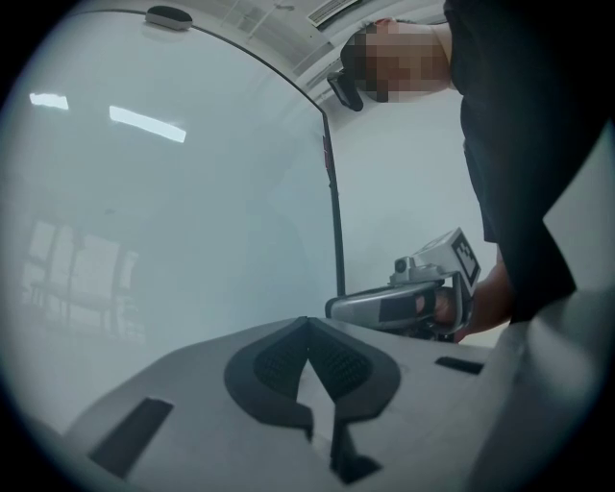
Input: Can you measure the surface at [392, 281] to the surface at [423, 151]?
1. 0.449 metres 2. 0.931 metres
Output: 2
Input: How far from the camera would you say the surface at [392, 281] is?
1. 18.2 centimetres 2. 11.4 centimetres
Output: 1
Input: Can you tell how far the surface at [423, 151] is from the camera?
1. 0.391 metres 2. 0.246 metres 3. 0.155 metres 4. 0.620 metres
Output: 4
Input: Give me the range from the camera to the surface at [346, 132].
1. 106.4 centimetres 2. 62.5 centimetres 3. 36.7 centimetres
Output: 1
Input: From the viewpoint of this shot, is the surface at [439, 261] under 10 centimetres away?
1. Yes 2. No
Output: 2
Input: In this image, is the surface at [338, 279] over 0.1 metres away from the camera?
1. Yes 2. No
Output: 1
